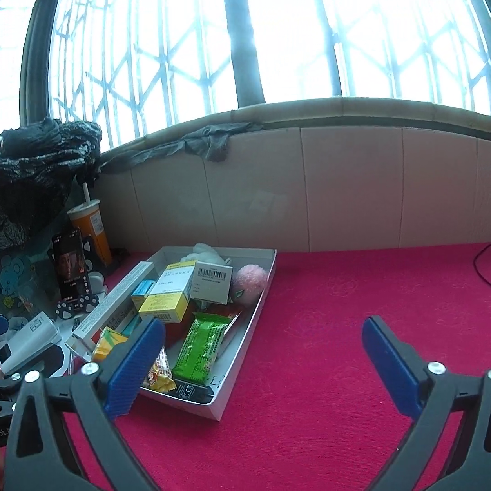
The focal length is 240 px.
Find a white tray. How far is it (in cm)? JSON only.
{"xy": [227, 376], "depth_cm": 21.2}
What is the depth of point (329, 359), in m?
0.259
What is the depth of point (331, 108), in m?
0.399
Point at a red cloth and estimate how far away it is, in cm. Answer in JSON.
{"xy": [312, 419], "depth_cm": 19.2}
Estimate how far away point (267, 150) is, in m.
0.432
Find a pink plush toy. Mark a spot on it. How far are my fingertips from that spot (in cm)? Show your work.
Where the fingertips would meet: at (264, 314), depth ≈ 12.9 cm
Pink plush toy: at (251, 278), depth ≈ 32.0 cm
Forward = object depth − fingertip depth = 32.0 − 12.9 = 19.1 cm
Right of the fingertips ≈ -1.6 cm
Down from the fingertips ≈ 0.4 cm
Straight-line distance = √(forward² + right² + down²) = √(19.1² + (-1.6)² + 0.4²) = 19.2 cm
